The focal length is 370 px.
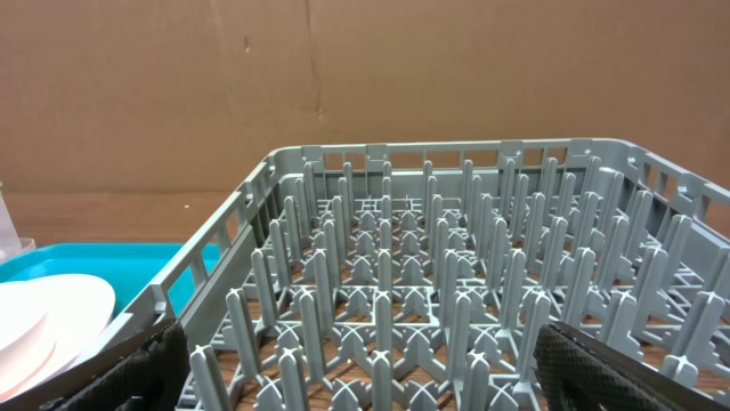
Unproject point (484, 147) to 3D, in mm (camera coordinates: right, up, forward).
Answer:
(170, 78, 513)

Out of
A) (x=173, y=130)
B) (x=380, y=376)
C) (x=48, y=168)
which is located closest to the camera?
(x=380, y=376)

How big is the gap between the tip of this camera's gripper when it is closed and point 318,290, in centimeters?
22.4

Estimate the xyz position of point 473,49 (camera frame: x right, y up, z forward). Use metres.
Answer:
(0.160, 0.219, 0.524)

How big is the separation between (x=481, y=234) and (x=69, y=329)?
0.42m

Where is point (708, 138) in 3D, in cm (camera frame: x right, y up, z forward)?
(50.7, 9.5, 53.4)

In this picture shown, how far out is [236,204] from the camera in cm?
38.8

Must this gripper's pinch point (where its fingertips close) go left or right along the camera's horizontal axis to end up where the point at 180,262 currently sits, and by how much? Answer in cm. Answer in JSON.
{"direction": "left", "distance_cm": 13.9}

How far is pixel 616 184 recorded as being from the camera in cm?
47.6

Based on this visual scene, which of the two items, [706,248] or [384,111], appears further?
[384,111]

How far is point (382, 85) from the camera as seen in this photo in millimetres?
558

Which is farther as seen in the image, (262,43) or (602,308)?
(262,43)

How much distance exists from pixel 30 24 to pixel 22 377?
584mm

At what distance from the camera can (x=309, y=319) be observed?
0.826ft

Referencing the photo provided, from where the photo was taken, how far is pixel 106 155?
0.67 metres

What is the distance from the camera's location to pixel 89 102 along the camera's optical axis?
63.1 cm

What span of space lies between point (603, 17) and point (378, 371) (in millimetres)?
546

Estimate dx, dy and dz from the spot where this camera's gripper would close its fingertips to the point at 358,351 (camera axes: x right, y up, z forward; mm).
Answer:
(-2, -85, 205)

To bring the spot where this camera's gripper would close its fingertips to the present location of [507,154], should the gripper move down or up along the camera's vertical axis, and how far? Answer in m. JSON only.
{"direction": "up", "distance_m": 0.103}

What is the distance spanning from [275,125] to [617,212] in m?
0.51

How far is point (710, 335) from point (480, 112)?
38.9cm

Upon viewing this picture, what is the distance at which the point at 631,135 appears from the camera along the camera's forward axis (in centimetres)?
54.5

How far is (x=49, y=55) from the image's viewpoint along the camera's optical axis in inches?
23.84

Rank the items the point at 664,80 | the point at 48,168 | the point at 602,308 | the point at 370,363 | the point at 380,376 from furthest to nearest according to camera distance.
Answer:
the point at 48,168, the point at 664,80, the point at 602,308, the point at 370,363, the point at 380,376

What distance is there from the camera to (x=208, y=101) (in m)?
0.60

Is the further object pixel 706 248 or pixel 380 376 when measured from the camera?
pixel 706 248

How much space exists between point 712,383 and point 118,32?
0.81 meters
